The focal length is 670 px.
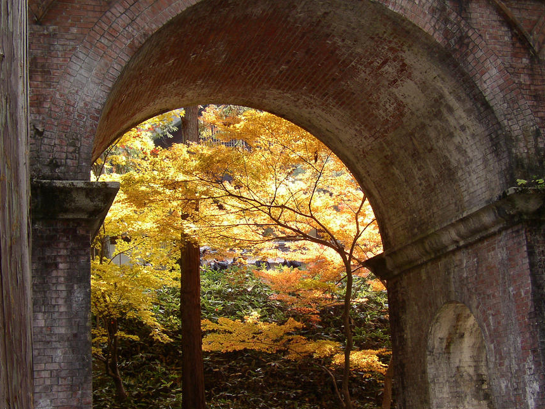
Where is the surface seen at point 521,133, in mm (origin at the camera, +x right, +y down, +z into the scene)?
(3040, -866, 8201)

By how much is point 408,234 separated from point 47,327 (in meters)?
5.79

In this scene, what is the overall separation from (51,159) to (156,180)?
4091 millimetres

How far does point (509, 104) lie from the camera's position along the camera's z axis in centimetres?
826

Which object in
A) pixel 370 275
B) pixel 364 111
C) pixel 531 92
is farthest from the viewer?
pixel 370 275

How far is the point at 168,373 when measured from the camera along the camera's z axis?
15.8 m

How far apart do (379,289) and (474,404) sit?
3725mm

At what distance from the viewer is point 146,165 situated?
12.5 m

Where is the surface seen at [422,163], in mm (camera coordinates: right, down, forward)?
(2132, -578, 9572)

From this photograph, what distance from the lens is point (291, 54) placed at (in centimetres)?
920

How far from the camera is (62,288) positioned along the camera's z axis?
658 centimetres

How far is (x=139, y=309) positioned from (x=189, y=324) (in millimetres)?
1019

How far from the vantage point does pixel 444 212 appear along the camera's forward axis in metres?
9.39

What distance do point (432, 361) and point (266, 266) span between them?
12670 millimetres

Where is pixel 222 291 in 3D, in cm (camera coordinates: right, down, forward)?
(-149, 258, 1988)

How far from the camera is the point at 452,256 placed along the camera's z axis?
30.0ft

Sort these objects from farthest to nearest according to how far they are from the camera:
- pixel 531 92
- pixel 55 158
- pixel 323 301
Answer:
pixel 323 301 > pixel 531 92 > pixel 55 158

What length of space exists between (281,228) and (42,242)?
6.26 metres

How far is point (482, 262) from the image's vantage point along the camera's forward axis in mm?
8470

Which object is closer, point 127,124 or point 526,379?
point 526,379

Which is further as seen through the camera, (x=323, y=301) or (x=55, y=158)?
(x=323, y=301)

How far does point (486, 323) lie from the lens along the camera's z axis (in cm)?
832

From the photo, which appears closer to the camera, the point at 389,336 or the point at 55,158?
the point at 55,158
